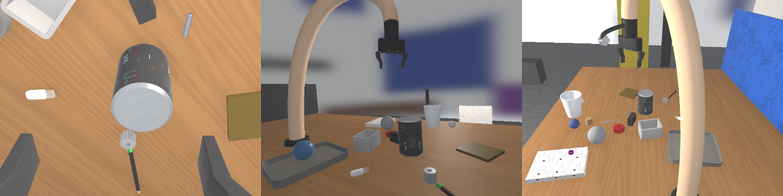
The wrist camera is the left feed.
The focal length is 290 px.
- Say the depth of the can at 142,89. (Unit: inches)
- The can at 142,89 sits about 12.8 in away.
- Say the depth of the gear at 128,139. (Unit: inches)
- The gear at 128,139 sits about 19.3 in away.
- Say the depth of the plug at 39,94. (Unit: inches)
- The plug at 39,94 sits about 18.1 in away.
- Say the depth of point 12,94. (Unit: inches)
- Point 12,94 sits about 18.8 in away.
